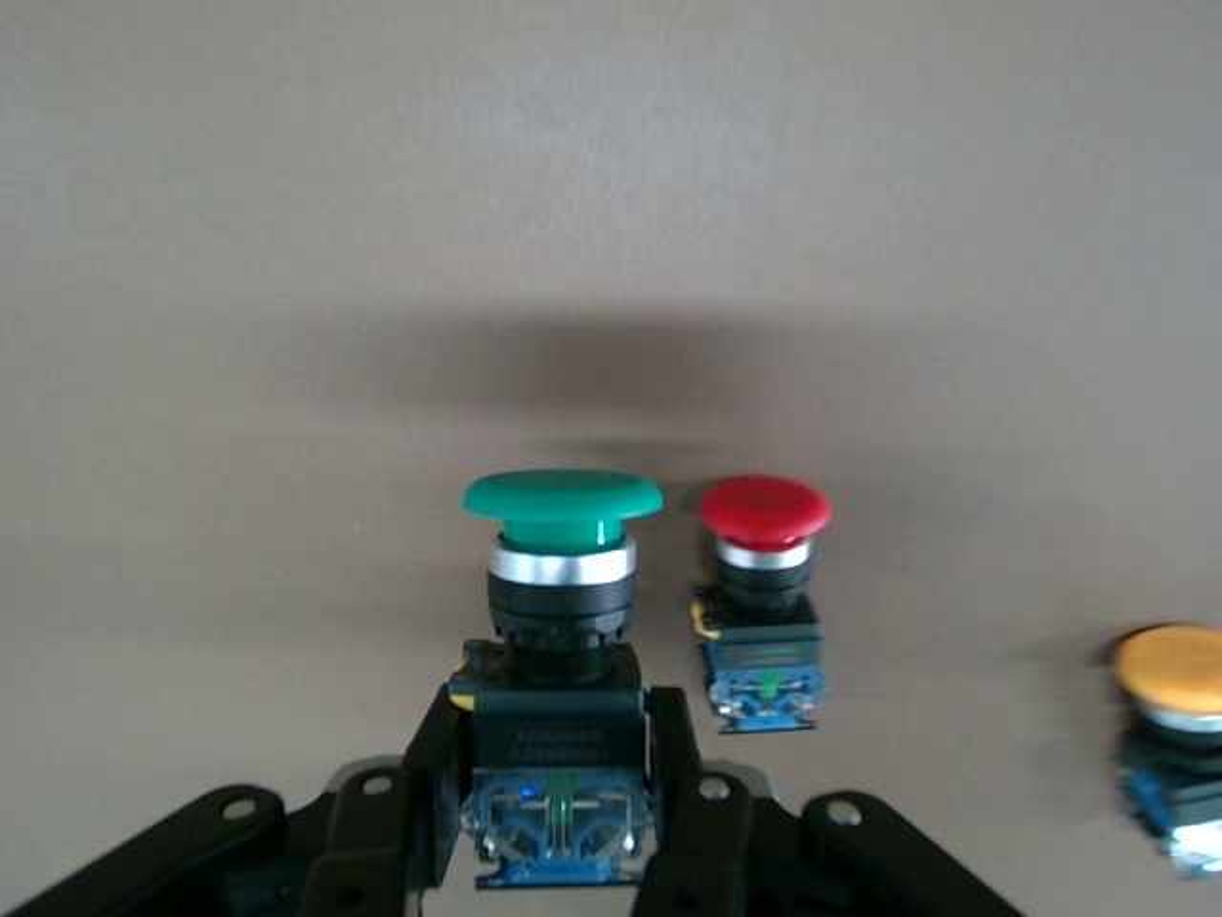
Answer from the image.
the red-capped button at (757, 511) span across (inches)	1.5
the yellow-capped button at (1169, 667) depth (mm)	237
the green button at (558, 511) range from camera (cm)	13.5
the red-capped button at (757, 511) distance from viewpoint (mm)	222
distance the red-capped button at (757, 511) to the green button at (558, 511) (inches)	4.0
